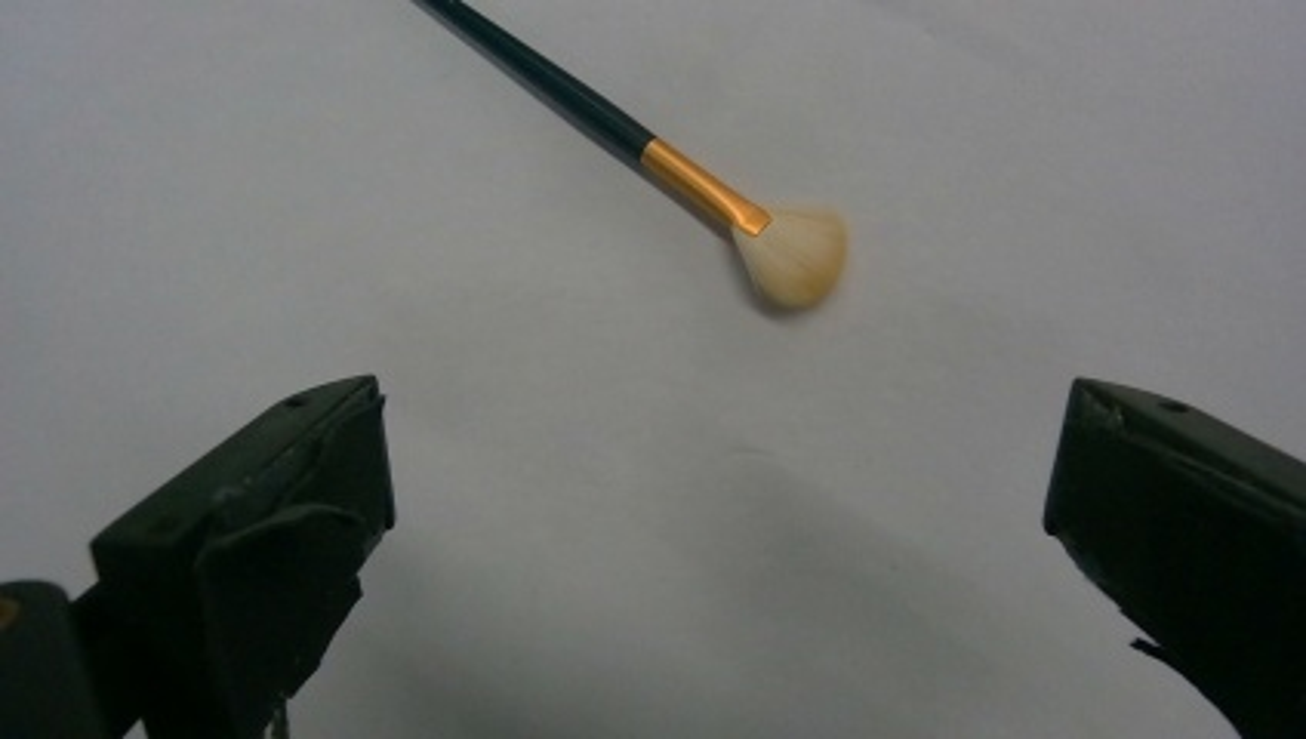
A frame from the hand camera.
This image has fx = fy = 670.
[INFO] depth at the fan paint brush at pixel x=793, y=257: 6.0 inches
